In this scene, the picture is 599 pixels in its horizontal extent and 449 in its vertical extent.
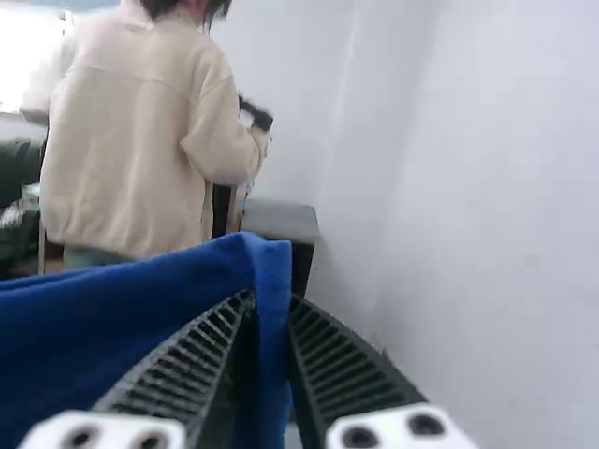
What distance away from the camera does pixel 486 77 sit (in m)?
1.019

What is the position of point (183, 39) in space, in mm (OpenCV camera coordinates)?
(-214, -348, 826)

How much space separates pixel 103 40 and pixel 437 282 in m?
0.970

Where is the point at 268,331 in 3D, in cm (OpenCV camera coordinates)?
(-0.7, 3.1, 11.9)

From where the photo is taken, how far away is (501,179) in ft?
3.043

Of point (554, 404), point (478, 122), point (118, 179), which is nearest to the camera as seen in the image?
point (554, 404)

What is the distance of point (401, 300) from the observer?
1361 mm

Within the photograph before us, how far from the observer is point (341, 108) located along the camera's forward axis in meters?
1.571

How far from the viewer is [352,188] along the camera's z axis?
160.3 cm

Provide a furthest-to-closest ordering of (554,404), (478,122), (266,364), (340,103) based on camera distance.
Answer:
1. (340,103)
2. (478,122)
3. (554,404)
4. (266,364)

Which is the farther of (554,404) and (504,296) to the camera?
(504,296)

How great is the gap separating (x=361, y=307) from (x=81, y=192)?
1147mm

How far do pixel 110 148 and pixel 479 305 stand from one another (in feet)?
2.810

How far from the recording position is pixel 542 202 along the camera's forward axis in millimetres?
802

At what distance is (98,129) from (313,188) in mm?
960

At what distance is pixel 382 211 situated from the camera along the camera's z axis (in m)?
1.576

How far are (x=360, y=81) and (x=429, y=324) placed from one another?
0.866 metres

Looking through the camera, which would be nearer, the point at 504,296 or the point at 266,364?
the point at 266,364

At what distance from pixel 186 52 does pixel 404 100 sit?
0.880m

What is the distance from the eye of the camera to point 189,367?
0.095m

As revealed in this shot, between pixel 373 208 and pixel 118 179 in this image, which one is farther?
pixel 373 208

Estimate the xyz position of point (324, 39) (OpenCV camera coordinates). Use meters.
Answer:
(0.108, -0.653, 1.551)

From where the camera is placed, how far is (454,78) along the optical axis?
1.172 metres
